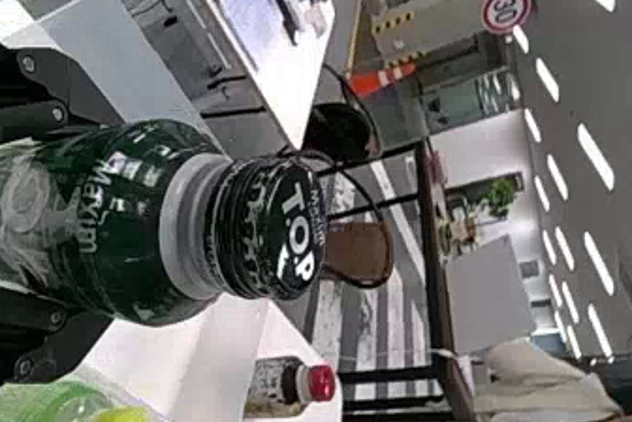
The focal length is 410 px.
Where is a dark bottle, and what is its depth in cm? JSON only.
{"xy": [290, 385], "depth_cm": 43.9}
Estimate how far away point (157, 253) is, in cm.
9.8
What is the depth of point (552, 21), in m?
5.46
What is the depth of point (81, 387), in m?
0.22
